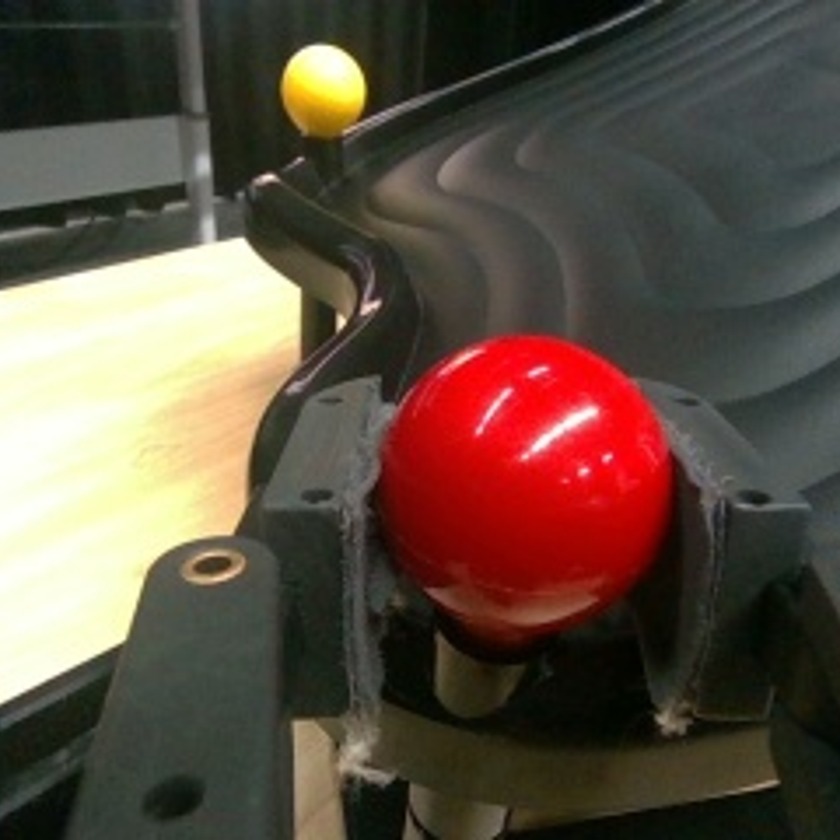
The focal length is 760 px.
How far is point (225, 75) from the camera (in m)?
2.10
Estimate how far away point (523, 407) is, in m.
0.08
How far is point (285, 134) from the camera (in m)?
2.33
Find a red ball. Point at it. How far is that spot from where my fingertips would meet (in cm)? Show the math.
Where the fingertips would meet: pixel (495, 471), depth ≈ 11.4 cm
Red ball: pixel (526, 481), depth ≈ 7.8 cm
Ahead = object depth - fingertip depth = 7.8 - 11.4 = -3.6 cm
Right of the fingertips ≈ 0.0 cm
Down from the fingertips ≈ -0.1 cm
Total distance = sqrt(ahead^2 + right^2 + down^2) = sqrt((-3.6)^2 + 0.0^2 + (-0.1)^2) = 3.6 cm
